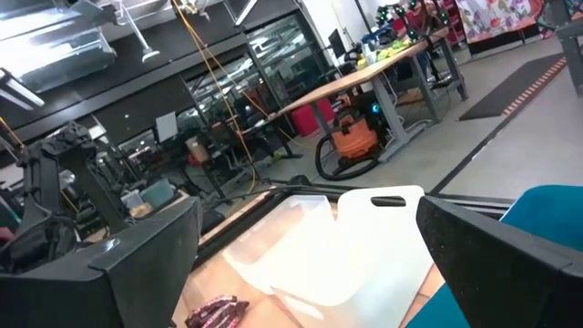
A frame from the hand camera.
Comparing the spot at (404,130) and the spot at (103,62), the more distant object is the spot at (103,62).
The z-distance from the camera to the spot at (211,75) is 4.19 metres.
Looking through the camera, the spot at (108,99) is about 3.82 metres away.
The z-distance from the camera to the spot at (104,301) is 0.06 metres.
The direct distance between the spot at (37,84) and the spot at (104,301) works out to 4.81 metres.
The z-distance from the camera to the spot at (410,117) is 3.49 metres.
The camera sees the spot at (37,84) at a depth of 3.61 metres.
